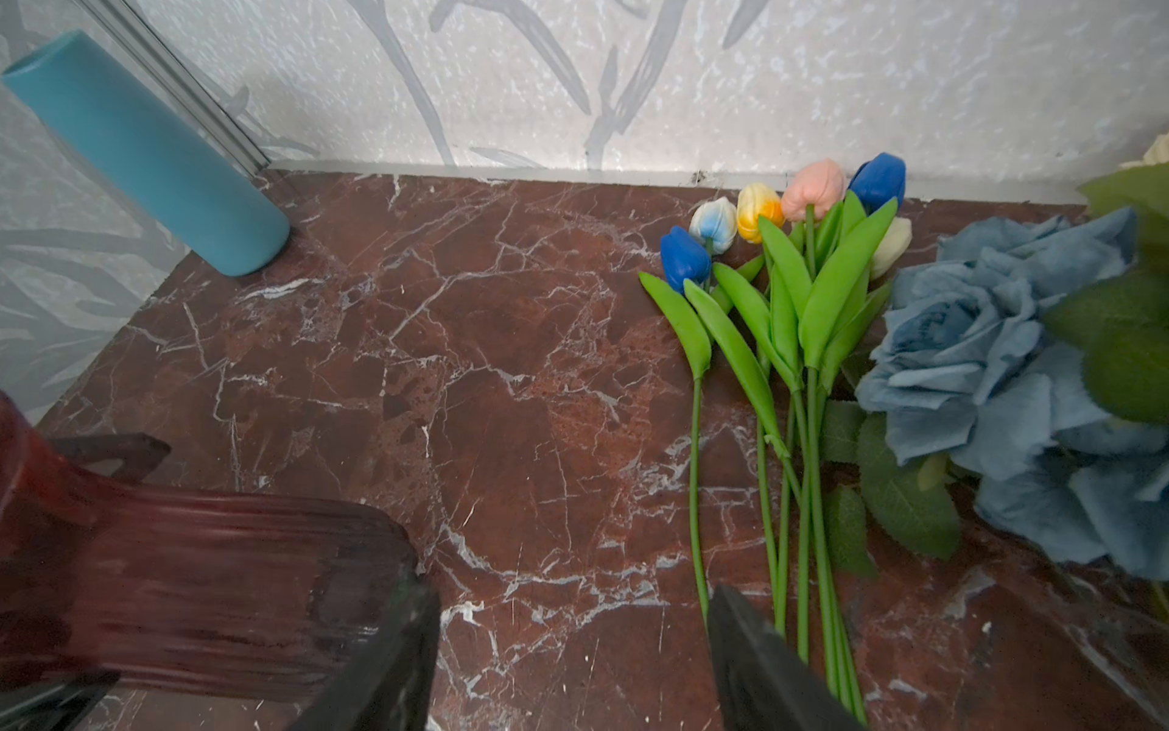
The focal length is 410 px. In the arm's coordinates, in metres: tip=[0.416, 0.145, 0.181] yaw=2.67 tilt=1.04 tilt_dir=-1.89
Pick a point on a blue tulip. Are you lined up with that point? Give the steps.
Blue tulip: at (684, 254)
Going straight down, the gripper lands at: (648, 628)
Gap right in the picture: about 0.050 m
Gap up in the picture: about 0.216 m
Picture right, in the arm's axes = (cos(yaw), sin(yaw)) = (cos(2.67), sin(2.67)) = (-0.891, 0.454)
Picture up, in the arm's axes = (-sin(yaw), cos(yaw)) = (-0.454, -0.891)
Move = gap right * picture right + gap up * picture up = 0.050 * (-0.891, 0.454) + 0.216 * (-0.454, -0.891) = (-0.143, -0.170) m
Target = tip + move = (0.416, 0.145) + (-0.143, -0.170) = (0.273, -0.025) m
Distance to move = sqrt((-0.143)^2 + (-0.170)^2) = 0.222 m
Lined up (within 0.02 m)? 0.222 >= 0.02, so no
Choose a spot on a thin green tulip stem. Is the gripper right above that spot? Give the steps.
Thin green tulip stem: at (696, 415)
Going straight down, the gripper lands at: (648, 628)
Gap right in the picture: about 0.043 m
Gap up in the picture: about 0.112 m
Picture right, in the arm's axes = (cos(yaw), sin(yaw)) = (cos(2.67), sin(2.67)) = (-0.891, 0.454)
Picture up, in the arm's axes = (-sin(yaw), cos(yaw)) = (-0.454, -0.891)
Move = gap right * picture right + gap up * picture up = 0.043 * (-0.891, 0.454) + 0.112 * (-0.454, -0.891) = (-0.089, -0.080) m
Target = tip + move = (0.416, 0.145) + (-0.089, -0.080) = (0.327, 0.065) m
Distance to move = sqrt((-0.089)^2 + (-0.080)^2) = 0.120 m
Lined up (within 0.02 m)? 0.120 >= 0.02, so no
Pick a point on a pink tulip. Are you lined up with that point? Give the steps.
Pink tulip: at (817, 186)
Going straight down, the gripper lands at: (648, 628)
Gap right in the picture: about 0.141 m
Gap up in the picture: about 0.237 m
Picture right, in the arm's axes = (cos(yaw), sin(yaw)) = (cos(2.67), sin(2.67)) = (-0.891, 0.454)
Picture up, in the arm's axes = (-sin(yaw), cos(yaw)) = (-0.454, -0.891)
Move = gap right * picture right + gap up * picture up = 0.141 * (-0.891, 0.454) + 0.237 * (-0.454, -0.891) = (-0.233, -0.147) m
Target = tip + move = (0.416, 0.145) + (-0.233, -0.147) = (0.183, -0.002) m
Distance to move = sqrt((-0.233)^2 + (-0.147)^2) = 0.275 m
Lined up (within 0.02 m)? 0.275 >= 0.02, so no
